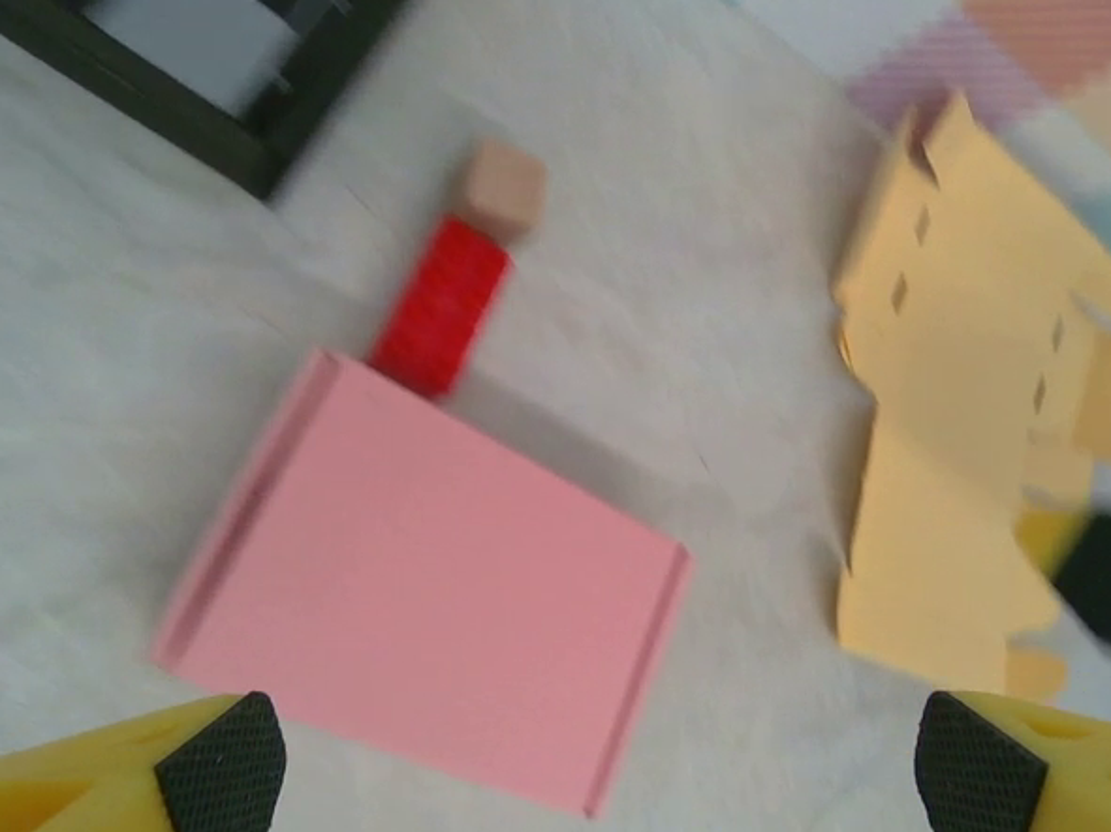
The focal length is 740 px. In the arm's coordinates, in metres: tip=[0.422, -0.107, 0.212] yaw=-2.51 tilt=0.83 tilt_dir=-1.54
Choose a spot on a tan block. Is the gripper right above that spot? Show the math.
Tan block: pixel (504, 183)
Where the gripper would land: (330, 660)
Gap right in the image: about 0.055 m
Gap up in the image: about 0.174 m
Image right, in the arm's axes = (cos(yaw), sin(yaw)) = (cos(-2.51), sin(-2.51)) = (-0.807, -0.590)
Image up, in the arm's axes = (-sin(yaw), cos(yaw)) = (0.590, -0.807)
Move = gap right * image right + gap up * image up = 0.055 * (-0.807, -0.590) + 0.174 * (0.590, -0.807) = (0.058, -0.173) m
New position = tip + move = (0.422, -0.107) + (0.058, -0.173) = (0.480, -0.280) m
Length of the move = sqrt(0.058^2 + (-0.173)^2) = 0.182 m
Lined up (within 0.02 m)? 0.182 >= 0.02, so no
